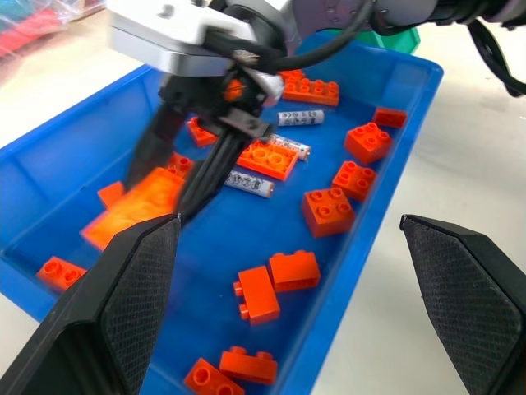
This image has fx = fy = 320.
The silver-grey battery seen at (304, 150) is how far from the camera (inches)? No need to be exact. 11 in
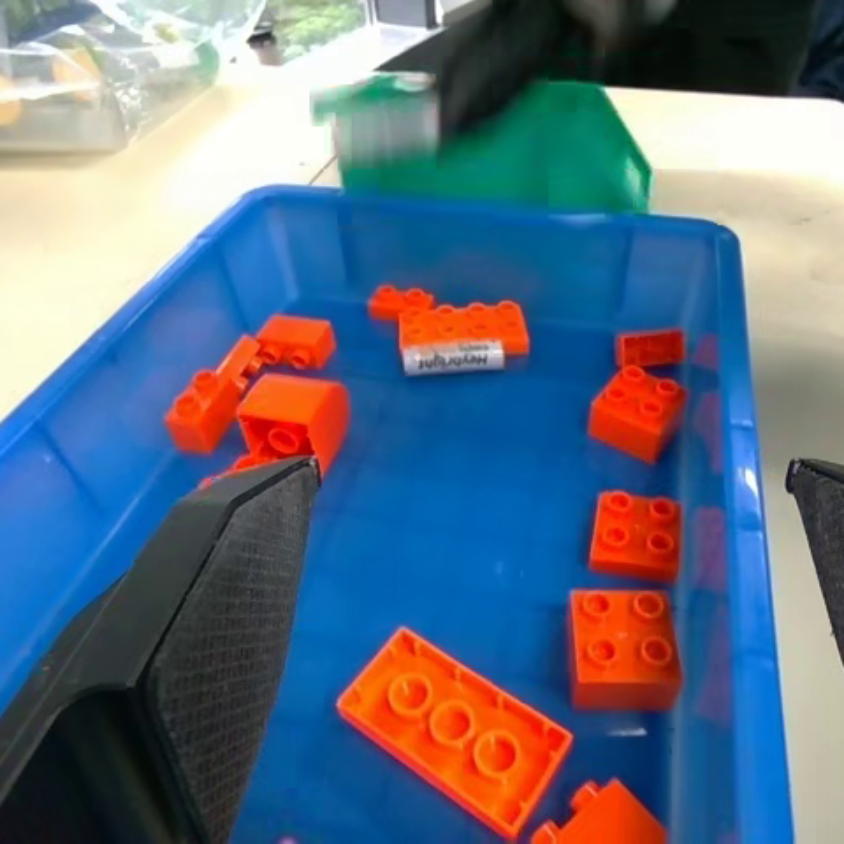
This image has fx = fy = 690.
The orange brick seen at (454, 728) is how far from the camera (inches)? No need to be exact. 7 in
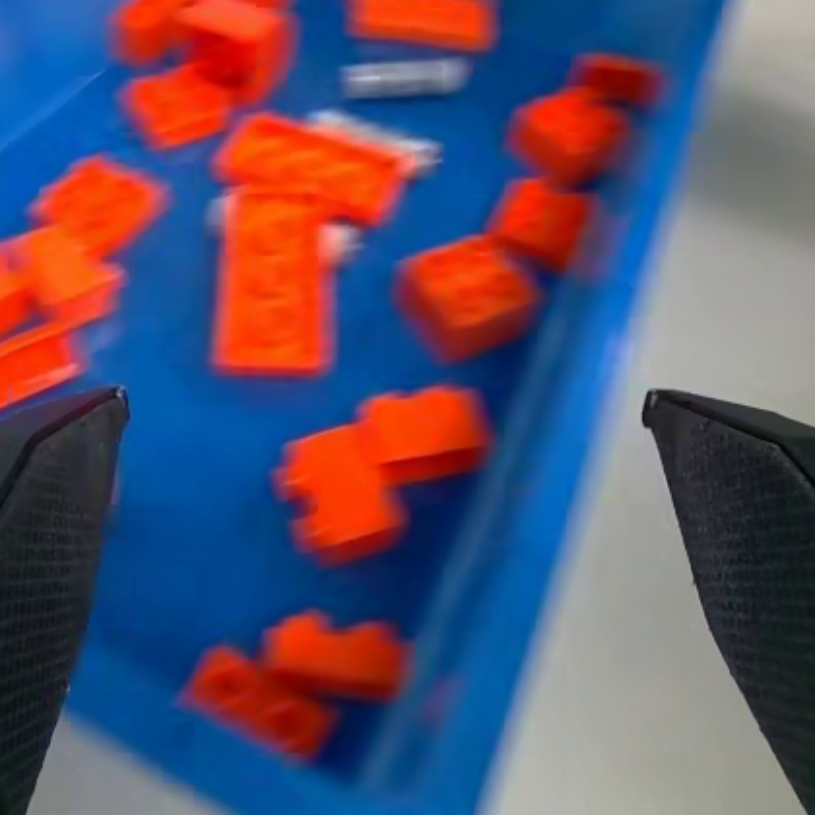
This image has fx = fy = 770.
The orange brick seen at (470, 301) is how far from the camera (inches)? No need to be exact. 9 in
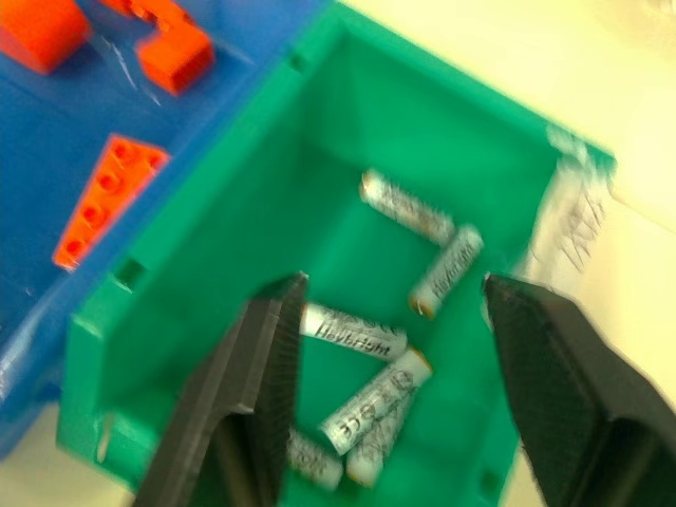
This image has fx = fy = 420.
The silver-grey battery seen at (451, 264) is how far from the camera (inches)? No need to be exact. 8 in
